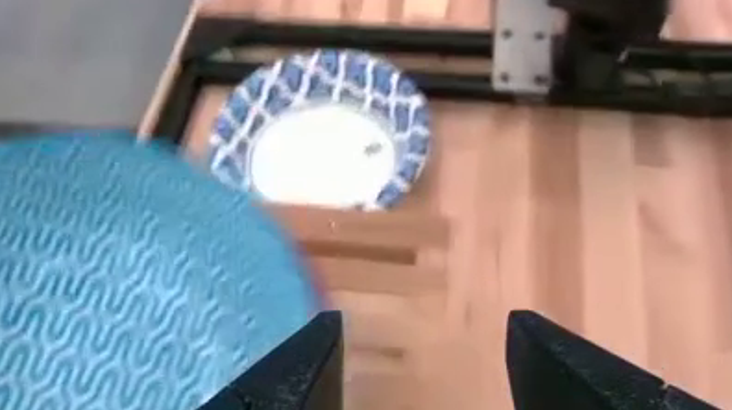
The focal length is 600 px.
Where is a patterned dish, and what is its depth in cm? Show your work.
Position in the image: (322, 126)
Edge pixels: (218, 118), (430, 136)
Size in the image = sqrt((430 - 218)^2 + (136 - 118)^2) = 213 px
Real size: about 18.4 cm
Distance = focal length * real size / size in the image = 600 * 18.4 / 213 = 51.8 cm
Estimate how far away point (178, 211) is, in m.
0.162
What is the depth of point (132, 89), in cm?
178.2
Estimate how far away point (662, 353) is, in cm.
43.3
